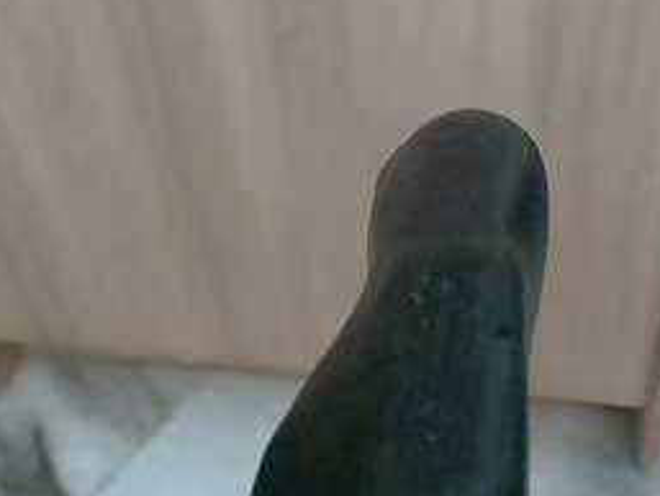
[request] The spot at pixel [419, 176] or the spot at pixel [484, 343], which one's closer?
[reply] The spot at pixel [484, 343]
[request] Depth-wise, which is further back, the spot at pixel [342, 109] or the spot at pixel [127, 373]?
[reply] The spot at pixel [127, 373]
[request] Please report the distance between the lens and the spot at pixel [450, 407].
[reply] 65mm
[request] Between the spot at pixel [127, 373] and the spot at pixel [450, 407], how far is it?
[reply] 958mm
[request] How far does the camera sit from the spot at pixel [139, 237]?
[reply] 769mm
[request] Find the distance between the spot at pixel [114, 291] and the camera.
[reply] 830mm
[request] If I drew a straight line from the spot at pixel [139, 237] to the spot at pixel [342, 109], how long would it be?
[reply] 211mm
